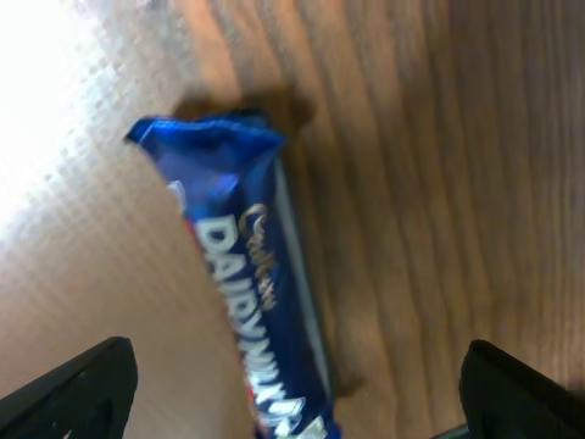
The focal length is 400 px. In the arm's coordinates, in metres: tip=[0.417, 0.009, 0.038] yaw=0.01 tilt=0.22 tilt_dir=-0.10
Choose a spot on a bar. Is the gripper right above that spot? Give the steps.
Bar: pixel (250, 293)
Where the gripper would land: (276, 307)
Gap right in the image ≈ -0.008 m
Gap up in the image ≈ 0.007 m
Image right, in the arm's axes = (cos(yaw), sin(yaw)) = (cos(0.01), sin(0.01)) = (1.000, 0.010)
Image up, in the arm's axes = (-sin(yaw), cos(yaw)) = (-0.010, 1.000)
Move = gap right * image right + gap up * image up = -0.008 * (1.000, 0.010) + 0.007 * (-0.010, 1.000) = (-0.008, 0.007) m
Goal = tip + move = (0.417, 0.009) + (-0.008, 0.007) = (0.409, 0.016) m
Length of the move = sqrt((-0.008)^2 + 0.007^2) = 0.011 m
Lined up (within 0.02 m)? 0.011 < 0.02, so yes
